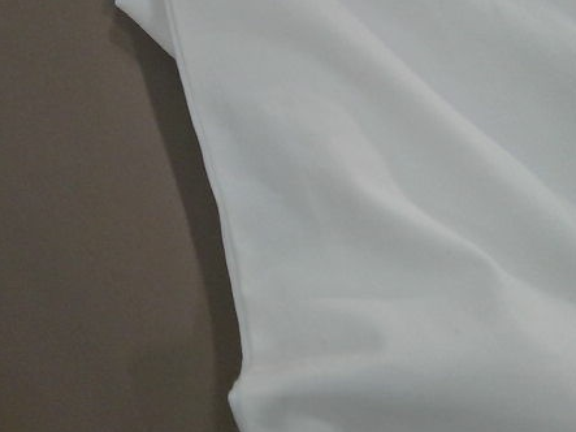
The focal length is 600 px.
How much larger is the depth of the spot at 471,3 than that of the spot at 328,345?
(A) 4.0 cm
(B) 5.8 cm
B

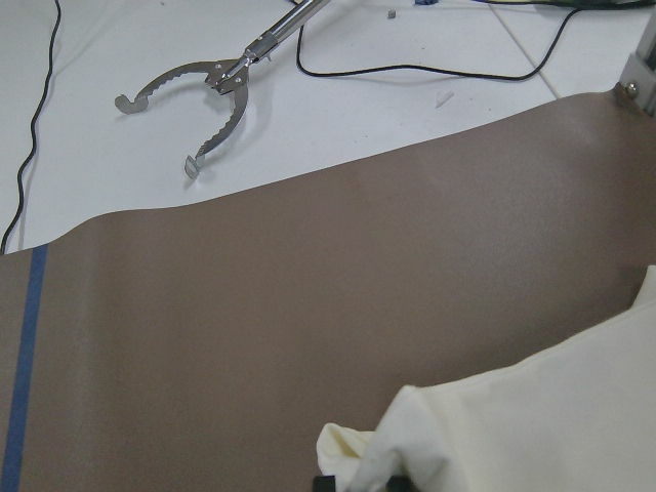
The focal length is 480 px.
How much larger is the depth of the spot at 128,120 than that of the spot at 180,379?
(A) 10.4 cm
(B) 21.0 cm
B

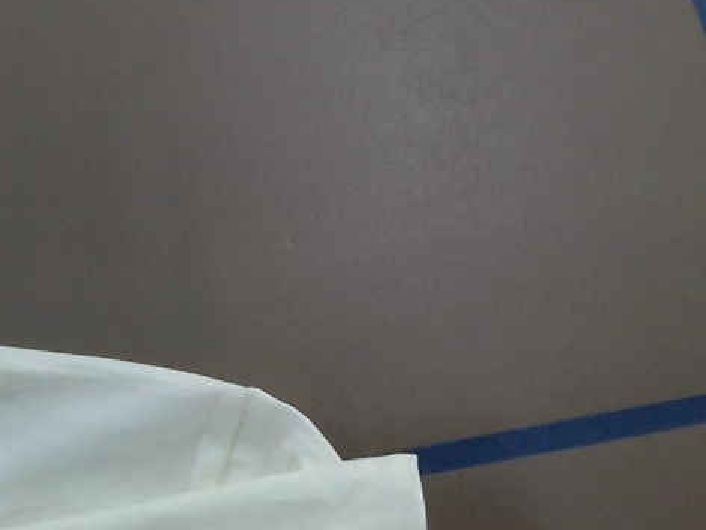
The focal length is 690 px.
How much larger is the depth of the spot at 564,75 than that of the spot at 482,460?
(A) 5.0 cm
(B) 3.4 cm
A

